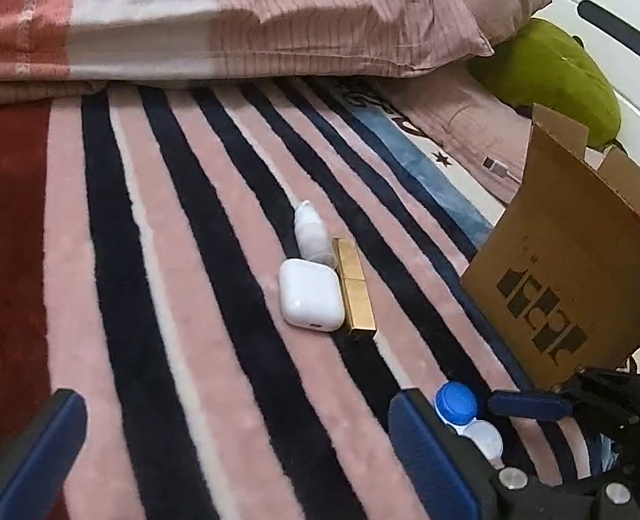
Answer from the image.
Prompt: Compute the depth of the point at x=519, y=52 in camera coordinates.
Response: Approx. 66.8 cm.

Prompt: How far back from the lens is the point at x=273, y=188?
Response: Approx. 36.8 cm.

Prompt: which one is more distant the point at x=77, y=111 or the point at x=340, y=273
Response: The point at x=77, y=111.

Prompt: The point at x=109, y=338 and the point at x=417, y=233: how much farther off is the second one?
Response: Approx. 20.4 cm.

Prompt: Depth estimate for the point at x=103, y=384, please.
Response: Approx. 17.8 cm.

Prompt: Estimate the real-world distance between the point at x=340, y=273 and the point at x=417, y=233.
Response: Approx. 13.8 cm.

